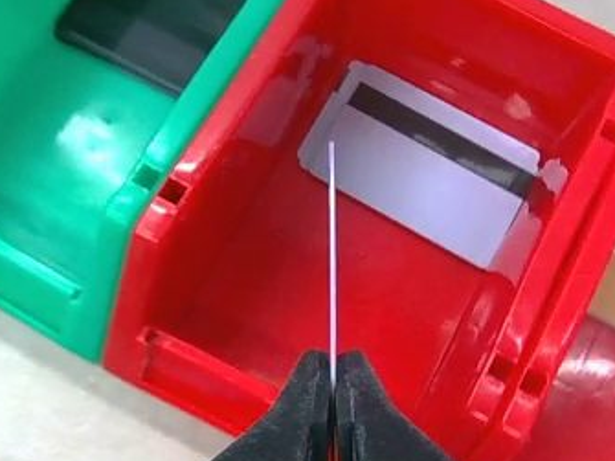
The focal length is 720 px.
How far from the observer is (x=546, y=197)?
0.839ft

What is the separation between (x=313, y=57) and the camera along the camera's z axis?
0.272 m

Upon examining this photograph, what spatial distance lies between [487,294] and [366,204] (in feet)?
0.220

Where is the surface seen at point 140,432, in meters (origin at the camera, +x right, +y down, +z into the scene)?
(-0.064, 0.078, 0.275)

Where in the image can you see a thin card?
(329,254)

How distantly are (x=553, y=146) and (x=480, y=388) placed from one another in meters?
0.133

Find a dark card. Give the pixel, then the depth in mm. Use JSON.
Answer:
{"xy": [147, 10], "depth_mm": 326}

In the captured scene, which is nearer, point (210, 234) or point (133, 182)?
point (133, 182)

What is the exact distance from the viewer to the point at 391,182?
0.304 metres

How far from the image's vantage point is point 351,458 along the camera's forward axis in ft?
0.290

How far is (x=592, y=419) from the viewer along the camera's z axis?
0.278m

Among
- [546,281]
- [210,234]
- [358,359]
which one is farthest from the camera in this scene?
[210,234]

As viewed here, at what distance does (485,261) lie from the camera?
0.970 feet

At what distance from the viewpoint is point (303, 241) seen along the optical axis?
0.297 meters

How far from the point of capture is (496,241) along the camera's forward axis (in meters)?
0.299

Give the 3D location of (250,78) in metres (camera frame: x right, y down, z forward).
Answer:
(-0.018, -0.048, 0.234)

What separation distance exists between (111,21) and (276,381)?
0.563 feet

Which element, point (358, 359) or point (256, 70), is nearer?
point (358, 359)
